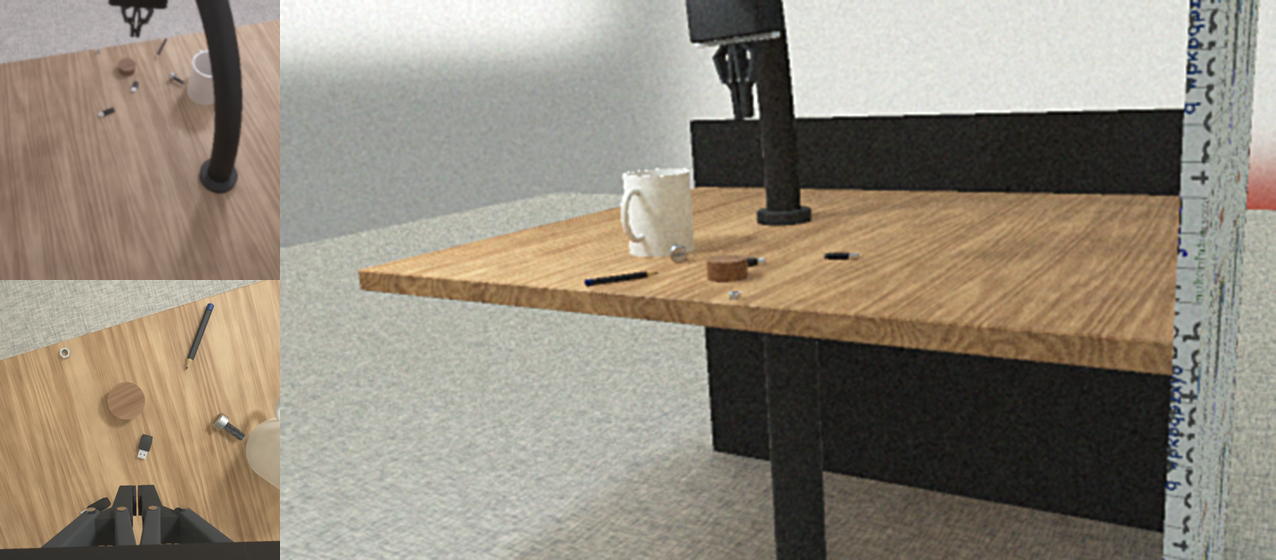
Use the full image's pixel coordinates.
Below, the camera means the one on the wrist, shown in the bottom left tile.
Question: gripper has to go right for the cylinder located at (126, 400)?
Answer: nope

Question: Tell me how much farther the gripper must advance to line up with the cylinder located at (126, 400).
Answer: 16.0 centimeters

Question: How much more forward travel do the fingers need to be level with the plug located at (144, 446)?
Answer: 17.5 centimeters

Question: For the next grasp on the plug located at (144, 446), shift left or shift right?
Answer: right

